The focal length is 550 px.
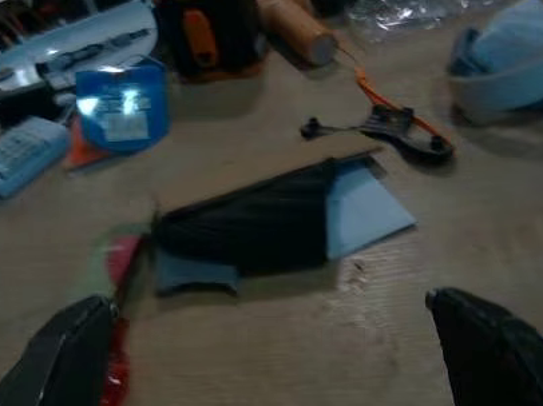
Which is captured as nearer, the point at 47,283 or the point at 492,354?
the point at 492,354

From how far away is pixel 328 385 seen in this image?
0.798ft

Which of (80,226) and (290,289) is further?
(80,226)

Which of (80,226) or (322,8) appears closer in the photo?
(80,226)

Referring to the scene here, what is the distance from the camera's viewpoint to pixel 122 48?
0.570 m

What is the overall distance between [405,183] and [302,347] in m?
0.125

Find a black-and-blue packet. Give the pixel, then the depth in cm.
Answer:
(274, 218), 28.9 cm

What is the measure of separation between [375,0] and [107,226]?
31.9 centimetres

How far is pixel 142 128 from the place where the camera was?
425 millimetres

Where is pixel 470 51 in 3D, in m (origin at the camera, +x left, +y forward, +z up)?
(-0.124, 0.356, 0.095)

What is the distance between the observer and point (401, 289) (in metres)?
0.274

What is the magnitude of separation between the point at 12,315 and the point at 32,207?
0.363ft

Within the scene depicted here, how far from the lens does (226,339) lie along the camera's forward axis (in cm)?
27.4

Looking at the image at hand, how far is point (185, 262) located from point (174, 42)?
0.239 meters

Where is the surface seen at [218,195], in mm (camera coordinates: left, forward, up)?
(31, 313, 4)

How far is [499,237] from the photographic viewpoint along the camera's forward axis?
286mm

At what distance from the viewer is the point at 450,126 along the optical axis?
362 mm

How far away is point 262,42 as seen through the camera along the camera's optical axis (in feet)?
1.583
